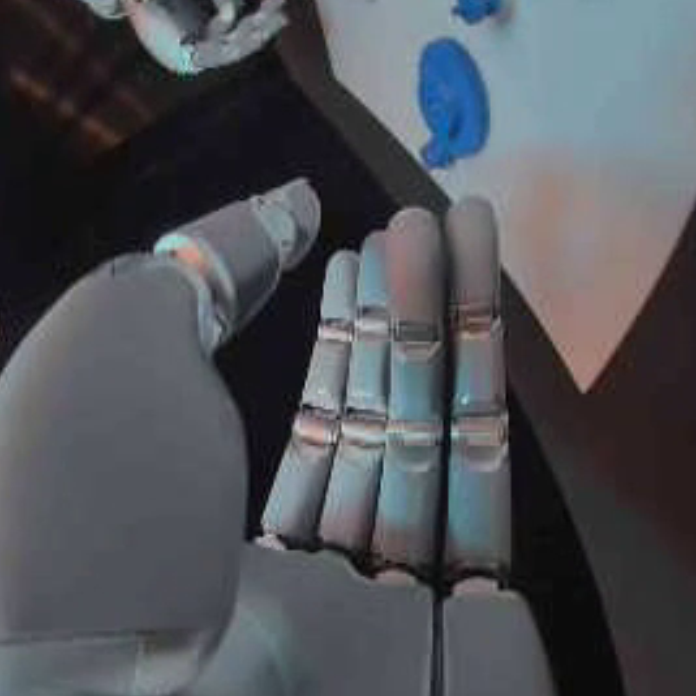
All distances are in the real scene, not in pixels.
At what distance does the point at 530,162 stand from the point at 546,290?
0.211ft

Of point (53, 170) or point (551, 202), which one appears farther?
point (53, 170)

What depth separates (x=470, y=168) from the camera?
237 millimetres

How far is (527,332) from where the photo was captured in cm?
26.6

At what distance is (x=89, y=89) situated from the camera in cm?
80.0

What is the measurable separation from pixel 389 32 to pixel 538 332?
0.212m

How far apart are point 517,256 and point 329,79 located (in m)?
0.384

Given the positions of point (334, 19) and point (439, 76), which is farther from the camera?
point (334, 19)

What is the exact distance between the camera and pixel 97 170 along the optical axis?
3.315ft

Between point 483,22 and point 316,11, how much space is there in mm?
285

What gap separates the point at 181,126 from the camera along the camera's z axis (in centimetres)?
101.9

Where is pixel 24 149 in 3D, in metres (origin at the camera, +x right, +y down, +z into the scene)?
(-1.095, -0.586, 0.803)

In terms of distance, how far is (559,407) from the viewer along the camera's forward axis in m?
0.257

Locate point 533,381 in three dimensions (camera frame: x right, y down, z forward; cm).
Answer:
(15.6, 2.2, 28.2)

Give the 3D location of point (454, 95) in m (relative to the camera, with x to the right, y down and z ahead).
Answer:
(0.070, -0.117, 0.191)

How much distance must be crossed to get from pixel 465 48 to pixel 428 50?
0.028 metres

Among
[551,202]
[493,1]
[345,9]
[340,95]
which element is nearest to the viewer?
[493,1]

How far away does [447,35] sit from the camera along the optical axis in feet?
0.605

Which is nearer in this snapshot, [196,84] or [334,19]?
[334,19]

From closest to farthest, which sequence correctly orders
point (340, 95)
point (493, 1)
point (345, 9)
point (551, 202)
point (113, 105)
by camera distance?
point (493, 1)
point (551, 202)
point (345, 9)
point (340, 95)
point (113, 105)

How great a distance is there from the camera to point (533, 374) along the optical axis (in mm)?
278

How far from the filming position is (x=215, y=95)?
39.41 inches

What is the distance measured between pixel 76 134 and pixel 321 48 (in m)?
1.030
